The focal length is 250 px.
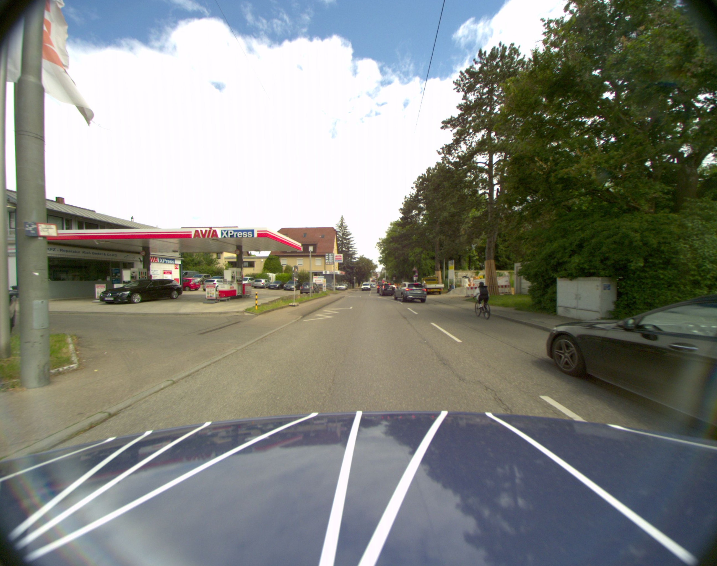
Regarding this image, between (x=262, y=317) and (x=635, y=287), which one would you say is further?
(x=262, y=317)

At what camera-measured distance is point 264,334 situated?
854cm

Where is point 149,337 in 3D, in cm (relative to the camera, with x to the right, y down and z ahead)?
(-652, 158, 780)

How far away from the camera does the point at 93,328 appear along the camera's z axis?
338 inches

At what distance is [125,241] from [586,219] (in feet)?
80.9

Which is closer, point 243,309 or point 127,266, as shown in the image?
point 243,309

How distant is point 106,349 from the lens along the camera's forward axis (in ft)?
21.0

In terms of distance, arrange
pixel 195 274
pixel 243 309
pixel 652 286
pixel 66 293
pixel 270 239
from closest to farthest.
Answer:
pixel 652 286, pixel 243 309, pixel 270 239, pixel 66 293, pixel 195 274

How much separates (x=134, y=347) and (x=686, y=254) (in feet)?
49.1

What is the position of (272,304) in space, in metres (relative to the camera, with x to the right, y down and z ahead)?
(-5.35, 1.11, 15.38)

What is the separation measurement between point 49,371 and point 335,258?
3742 cm

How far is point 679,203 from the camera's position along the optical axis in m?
9.24

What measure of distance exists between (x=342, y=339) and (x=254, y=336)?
304cm

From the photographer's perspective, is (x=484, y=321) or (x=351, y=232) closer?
(x=484, y=321)

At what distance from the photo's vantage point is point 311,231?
5550cm

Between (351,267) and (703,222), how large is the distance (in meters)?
64.7

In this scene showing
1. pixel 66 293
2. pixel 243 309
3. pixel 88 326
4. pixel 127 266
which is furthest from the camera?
pixel 127 266

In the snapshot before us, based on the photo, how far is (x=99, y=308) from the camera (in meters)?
13.5

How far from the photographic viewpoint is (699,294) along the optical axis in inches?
255

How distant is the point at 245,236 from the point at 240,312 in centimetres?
481

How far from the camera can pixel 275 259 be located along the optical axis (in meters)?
50.4

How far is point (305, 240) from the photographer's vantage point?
52885mm

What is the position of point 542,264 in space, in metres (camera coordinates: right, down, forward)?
(7.96, -0.93, 10.99)
